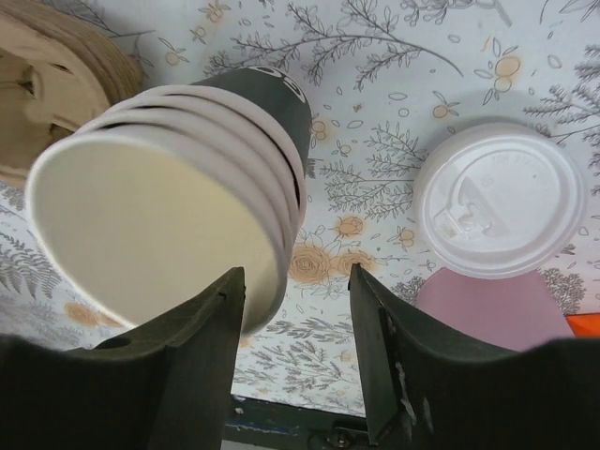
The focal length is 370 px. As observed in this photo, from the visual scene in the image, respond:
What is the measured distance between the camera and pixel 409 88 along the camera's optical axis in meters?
0.226

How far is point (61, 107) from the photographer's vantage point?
0.777ft

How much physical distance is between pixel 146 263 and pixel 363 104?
164 mm

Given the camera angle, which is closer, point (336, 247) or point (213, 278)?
point (213, 278)

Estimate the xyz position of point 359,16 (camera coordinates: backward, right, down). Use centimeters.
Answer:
(-20.9, 3.4, -12.2)

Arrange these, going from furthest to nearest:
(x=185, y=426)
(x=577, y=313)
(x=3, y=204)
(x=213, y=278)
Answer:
(x=3, y=204)
(x=577, y=313)
(x=213, y=278)
(x=185, y=426)

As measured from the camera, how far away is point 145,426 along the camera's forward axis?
0.062 metres

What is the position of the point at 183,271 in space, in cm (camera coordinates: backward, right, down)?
(-16.0, -5.1, 1.8)

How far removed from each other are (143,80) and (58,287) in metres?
0.277

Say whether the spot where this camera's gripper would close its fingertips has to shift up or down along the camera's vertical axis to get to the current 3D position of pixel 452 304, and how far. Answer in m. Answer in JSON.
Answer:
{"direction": "down", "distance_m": 0.036}

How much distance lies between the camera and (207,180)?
4.05 inches

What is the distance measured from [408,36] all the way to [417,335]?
0.191 meters

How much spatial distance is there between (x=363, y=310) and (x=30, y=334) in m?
0.523

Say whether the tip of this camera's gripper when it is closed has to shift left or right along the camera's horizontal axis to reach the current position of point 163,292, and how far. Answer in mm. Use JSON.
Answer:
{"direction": "left", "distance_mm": 57}

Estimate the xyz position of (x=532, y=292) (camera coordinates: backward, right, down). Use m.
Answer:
(-0.256, 0.163, 0.045)

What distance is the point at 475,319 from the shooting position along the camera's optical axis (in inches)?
9.75

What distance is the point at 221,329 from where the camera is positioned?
0.106m

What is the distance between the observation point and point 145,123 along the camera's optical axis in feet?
0.355

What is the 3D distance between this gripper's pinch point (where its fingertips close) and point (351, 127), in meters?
0.135

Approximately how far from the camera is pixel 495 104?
223mm

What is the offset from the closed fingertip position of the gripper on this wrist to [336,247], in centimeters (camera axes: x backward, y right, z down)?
(-15.7, 3.1, -0.4)

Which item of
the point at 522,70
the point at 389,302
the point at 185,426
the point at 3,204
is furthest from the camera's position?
the point at 3,204

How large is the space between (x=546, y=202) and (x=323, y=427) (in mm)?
395

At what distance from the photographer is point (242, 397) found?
472 millimetres

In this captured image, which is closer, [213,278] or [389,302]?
[389,302]

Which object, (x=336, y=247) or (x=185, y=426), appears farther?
(x=336, y=247)

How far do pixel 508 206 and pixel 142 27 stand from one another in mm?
257
